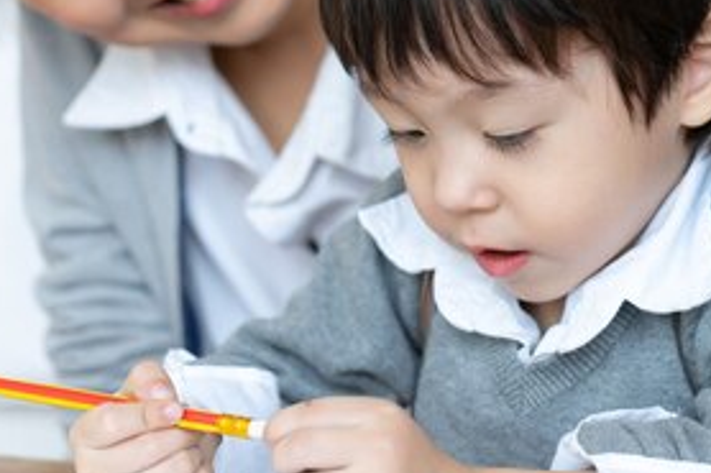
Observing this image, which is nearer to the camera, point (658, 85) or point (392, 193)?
point (658, 85)

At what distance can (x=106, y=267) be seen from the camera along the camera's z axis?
3.87 feet

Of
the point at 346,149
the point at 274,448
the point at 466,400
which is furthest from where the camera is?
the point at 346,149

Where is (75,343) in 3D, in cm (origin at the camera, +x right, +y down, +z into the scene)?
(-18, 7, 117)

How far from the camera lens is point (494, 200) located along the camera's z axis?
0.72 meters

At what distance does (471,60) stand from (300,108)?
1.69ft

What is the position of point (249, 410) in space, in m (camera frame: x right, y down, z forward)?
(-0.05, 0.08, 0.81)

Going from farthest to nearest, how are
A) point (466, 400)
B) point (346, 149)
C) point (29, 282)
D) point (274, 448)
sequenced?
1. point (29, 282)
2. point (346, 149)
3. point (466, 400)
4. point (274, 448)

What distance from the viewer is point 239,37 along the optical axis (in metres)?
1.09

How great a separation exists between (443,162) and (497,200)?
0.03m

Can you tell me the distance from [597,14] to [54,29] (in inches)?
23.8

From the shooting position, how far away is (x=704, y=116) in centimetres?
75

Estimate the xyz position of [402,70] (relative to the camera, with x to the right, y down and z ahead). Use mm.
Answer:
(19, -65, 714)

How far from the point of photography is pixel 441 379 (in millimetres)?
794

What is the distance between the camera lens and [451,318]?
78 cm

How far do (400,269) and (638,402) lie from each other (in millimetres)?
144

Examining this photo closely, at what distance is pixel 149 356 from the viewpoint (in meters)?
1.15

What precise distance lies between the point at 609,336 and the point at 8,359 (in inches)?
29.1

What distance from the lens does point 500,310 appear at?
771 millimetres

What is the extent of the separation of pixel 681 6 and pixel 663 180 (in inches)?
2.9

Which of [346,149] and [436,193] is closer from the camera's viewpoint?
[436,193]

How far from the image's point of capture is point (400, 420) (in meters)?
0.64

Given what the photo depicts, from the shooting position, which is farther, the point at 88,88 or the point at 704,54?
the point at 88,88
